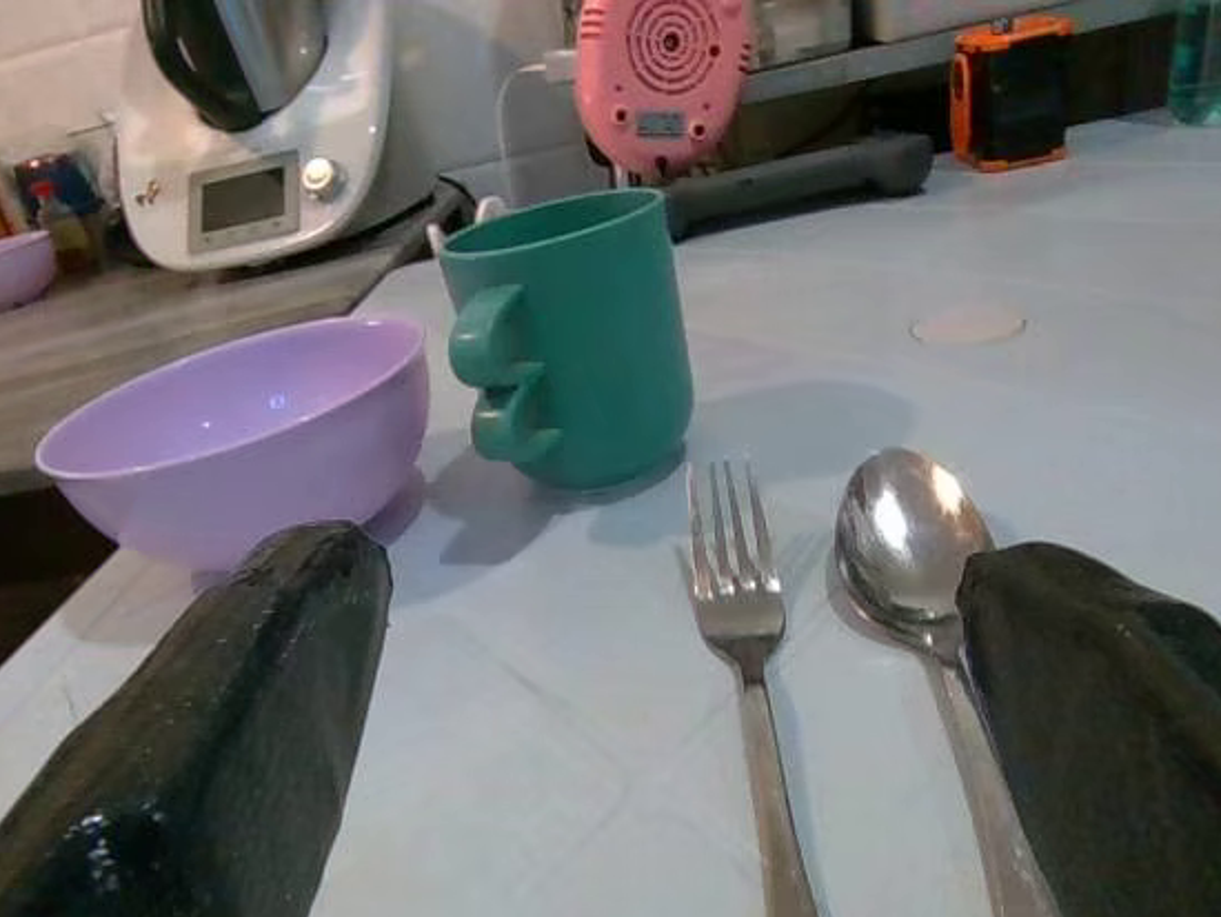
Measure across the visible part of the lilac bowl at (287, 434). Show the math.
Physical size ≈ 12.0 cm
Edges: (79, 509), (428, 384)
Size in the image = √((428 - 79)² + (509 - 384)²) = 371 px
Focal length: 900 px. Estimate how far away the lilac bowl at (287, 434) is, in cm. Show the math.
Depth = focal length · physical size / size in the image = 900 · 12.0 / 371 = 29.1 cm
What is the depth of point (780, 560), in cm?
26.6
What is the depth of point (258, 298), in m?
0.768
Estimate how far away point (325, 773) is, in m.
0.083
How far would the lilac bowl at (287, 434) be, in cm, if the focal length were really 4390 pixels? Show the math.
Depth = focal length · physical size / size in the image = 4390 · 12.0 / 371 = 142.0 cm
